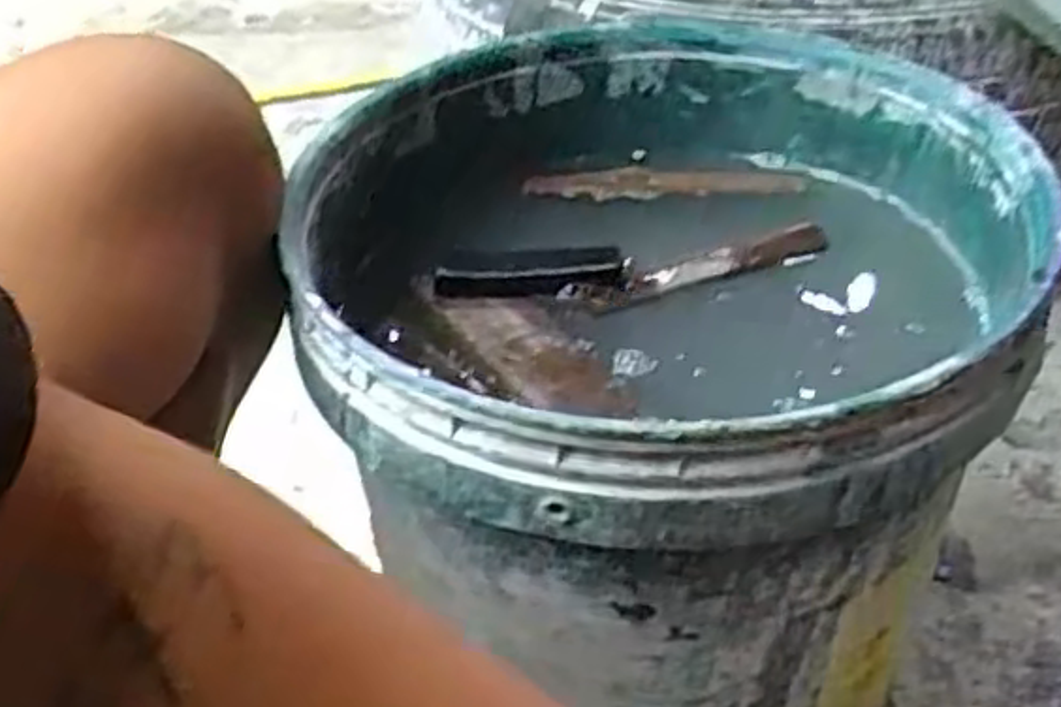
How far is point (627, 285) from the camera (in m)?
0.53
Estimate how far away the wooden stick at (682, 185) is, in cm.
59.9
